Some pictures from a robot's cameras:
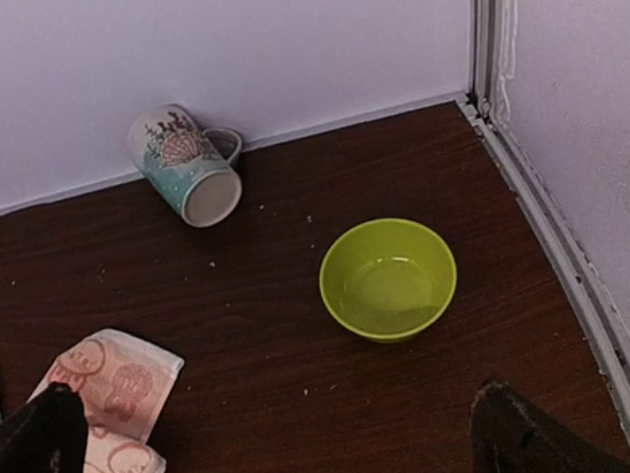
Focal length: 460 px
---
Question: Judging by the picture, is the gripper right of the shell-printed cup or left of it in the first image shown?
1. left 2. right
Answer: 2

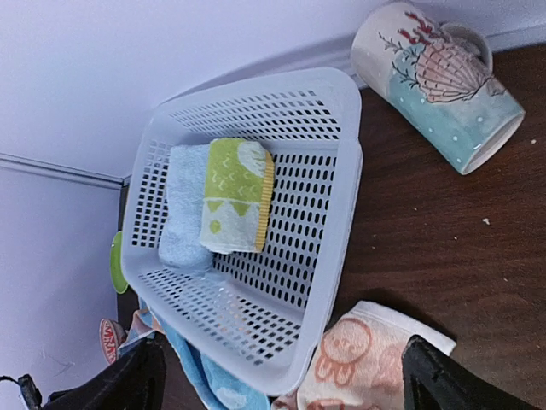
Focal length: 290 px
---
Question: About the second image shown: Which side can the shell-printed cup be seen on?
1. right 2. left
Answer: 1

